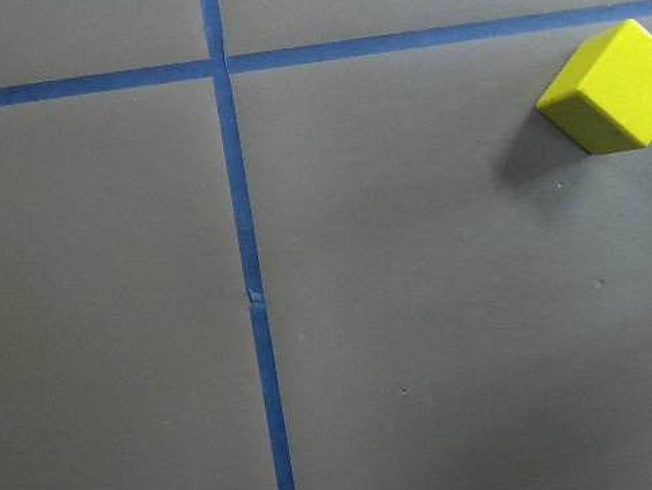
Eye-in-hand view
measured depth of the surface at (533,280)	0.38 metres.
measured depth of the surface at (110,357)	0.35 metres.
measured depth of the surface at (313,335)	0.37 metres.
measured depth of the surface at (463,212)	0.37 metres.
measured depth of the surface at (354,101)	0.36 metres.
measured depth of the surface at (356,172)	0.36 metres.
